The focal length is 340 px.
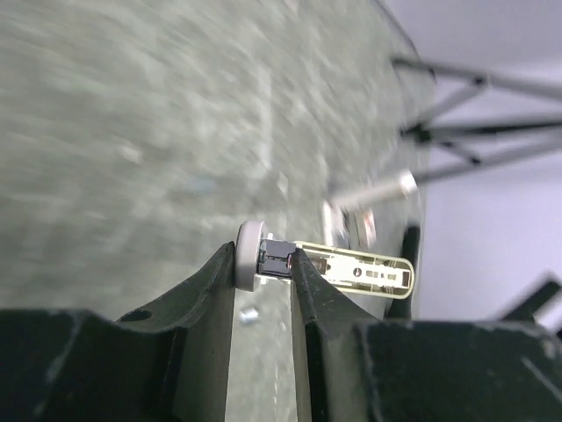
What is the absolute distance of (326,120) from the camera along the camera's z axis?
1.450 ft

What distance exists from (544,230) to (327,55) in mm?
653

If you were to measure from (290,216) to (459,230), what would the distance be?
63.0 centimetres

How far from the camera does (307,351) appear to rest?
65 millimetres

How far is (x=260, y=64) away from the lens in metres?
0.335

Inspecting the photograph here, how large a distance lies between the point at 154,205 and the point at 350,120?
0.336 meters

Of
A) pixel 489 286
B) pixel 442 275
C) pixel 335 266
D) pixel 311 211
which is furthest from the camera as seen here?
pixel 442 275

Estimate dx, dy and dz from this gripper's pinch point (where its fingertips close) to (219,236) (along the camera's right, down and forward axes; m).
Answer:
(-0.048, 0.004, 0.159)

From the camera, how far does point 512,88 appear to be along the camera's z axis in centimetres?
77.4

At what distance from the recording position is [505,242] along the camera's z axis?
2.596 feet

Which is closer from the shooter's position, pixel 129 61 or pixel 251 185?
pixel 129 61

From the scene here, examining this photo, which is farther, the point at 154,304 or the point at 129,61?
the point at 129,61

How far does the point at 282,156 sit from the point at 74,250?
225 mm

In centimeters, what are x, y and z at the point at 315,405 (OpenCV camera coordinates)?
(0.7, 3.8, 6.8)

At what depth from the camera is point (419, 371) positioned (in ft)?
0.101

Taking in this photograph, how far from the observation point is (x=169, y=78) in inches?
10.11

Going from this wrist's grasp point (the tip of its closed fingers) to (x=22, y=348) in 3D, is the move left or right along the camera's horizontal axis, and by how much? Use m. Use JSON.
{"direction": "left", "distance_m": 0.018}

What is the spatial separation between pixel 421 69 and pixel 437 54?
0.142 ft

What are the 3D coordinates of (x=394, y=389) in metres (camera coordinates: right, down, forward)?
(0.010, 0.016, 0.030)

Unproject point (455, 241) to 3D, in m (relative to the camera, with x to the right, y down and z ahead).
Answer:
(0.438, 0.070, 0.854)

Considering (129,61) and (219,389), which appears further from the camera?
(129,61)

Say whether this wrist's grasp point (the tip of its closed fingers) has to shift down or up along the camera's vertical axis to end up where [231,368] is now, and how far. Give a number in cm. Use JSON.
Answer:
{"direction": "down", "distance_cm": 13.4}

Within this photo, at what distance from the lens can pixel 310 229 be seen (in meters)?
0.429

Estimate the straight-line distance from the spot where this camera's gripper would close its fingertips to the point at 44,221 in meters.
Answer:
0.140

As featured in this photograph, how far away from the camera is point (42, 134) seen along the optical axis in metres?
0.194

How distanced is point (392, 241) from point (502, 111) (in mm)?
429

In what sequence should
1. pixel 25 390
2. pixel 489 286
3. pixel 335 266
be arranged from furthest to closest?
pixel 489 286 > pixel 335 266 > pixel 25 390
